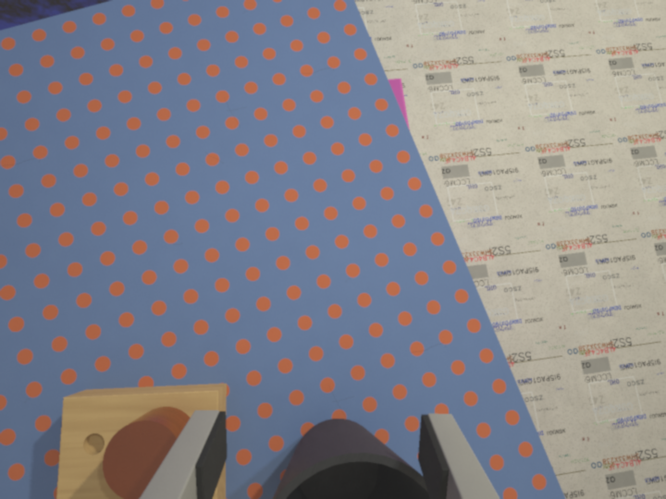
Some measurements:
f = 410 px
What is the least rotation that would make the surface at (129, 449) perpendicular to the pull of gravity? Around 0 deg
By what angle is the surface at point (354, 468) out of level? Around 0 deg
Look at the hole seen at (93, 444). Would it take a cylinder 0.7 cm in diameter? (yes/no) Yes
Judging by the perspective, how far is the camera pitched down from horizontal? Around 80 deg
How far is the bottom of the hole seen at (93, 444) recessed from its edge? Around 0.6 cm
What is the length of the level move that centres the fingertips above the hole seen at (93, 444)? Around 11.8 cm
